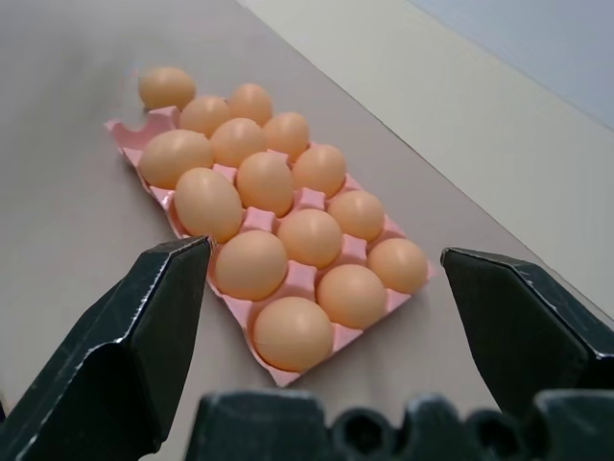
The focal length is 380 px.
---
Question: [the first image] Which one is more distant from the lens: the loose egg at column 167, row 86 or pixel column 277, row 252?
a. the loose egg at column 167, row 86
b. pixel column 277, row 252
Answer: a

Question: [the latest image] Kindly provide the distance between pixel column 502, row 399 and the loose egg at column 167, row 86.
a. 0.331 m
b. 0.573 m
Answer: a

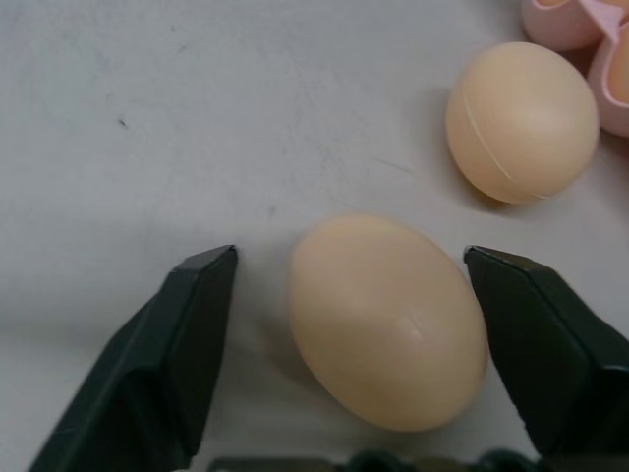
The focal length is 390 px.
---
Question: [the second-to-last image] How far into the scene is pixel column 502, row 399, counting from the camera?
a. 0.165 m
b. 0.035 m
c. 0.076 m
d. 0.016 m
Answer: c

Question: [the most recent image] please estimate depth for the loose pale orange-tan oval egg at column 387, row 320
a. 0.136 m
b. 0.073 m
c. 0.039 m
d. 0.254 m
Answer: b

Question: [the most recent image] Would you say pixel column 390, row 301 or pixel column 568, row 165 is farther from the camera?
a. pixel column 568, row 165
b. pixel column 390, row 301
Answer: a

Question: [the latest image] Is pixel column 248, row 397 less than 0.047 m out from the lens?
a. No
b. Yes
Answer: a

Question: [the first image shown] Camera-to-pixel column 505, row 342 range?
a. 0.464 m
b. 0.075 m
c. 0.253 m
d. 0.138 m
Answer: b

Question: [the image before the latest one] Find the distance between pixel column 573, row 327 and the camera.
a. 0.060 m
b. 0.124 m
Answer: a

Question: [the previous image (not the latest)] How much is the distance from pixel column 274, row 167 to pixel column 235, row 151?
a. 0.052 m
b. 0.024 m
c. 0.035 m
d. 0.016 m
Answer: c

